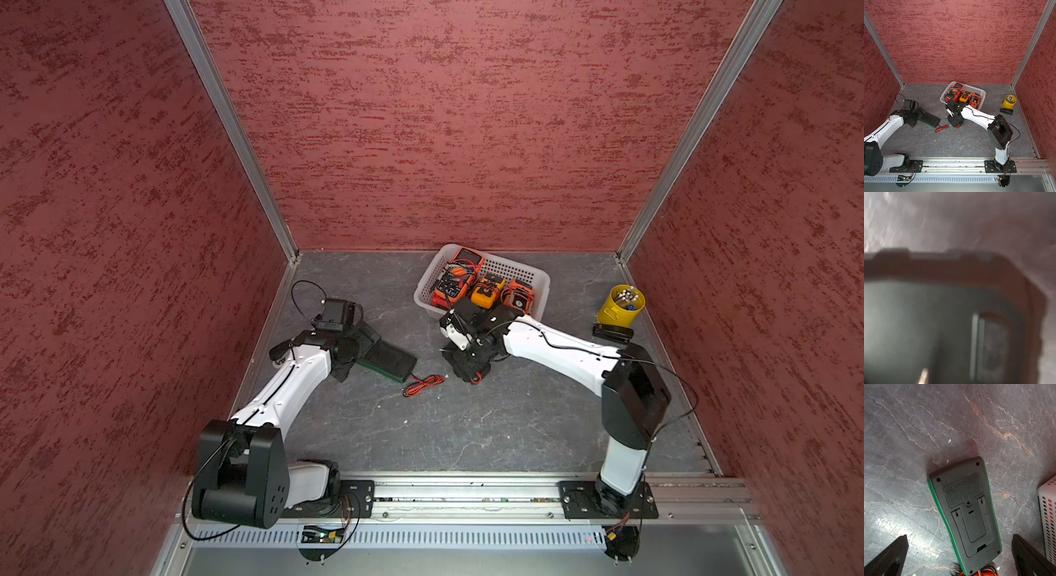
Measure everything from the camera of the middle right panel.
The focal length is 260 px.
The spot at pixel (883, 223) lies at roughly 154 mm from the camera.
Judging by eye, the spot at pixel (940, 197) is 160 mm from the camera.
The distance of the spot at pixel (889, 235) from the spot at pixel (891, 206) is about 16 mm.
The camera is separated from the spot at pixel (1038, 268) by 183 mm.
The range from the camera to the spot at pixel (891, 206) is 153 mm.
From the lens, the spot at pixel (889, 235) is about 156 mm away.
